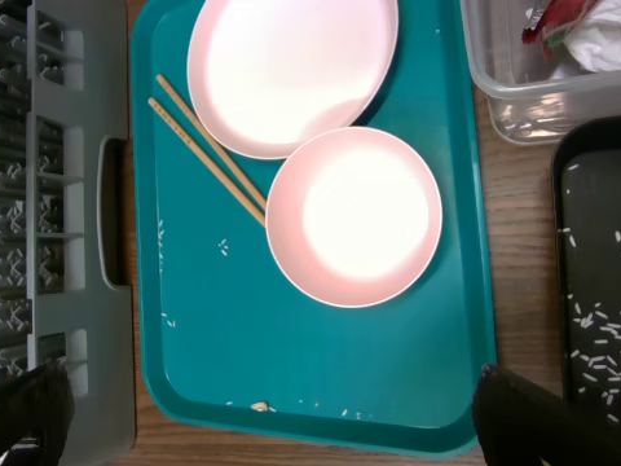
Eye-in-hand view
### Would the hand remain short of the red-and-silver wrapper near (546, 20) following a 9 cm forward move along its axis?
yes

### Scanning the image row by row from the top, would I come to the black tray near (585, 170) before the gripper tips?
Yes.

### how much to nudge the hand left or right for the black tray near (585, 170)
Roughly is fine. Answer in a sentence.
Lining my fingers up with the black tray near (585, 170) takes a sideways move of 19 cm right.

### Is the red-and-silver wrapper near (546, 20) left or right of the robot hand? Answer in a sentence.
In this image, the red-and-silver wrapper near (546, 20) sits on the gripper's right.

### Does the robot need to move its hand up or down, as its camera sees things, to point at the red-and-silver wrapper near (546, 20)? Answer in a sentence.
The gripper, to aim squarely at the red-and-silver wrapper near (546, 20), must move in the image up.

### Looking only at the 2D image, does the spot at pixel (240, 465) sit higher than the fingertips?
No.

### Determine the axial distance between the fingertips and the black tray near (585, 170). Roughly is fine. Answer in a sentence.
Along the tool axis, the black tray near (585, 170) sits beyond the tool tip by 18 cm.

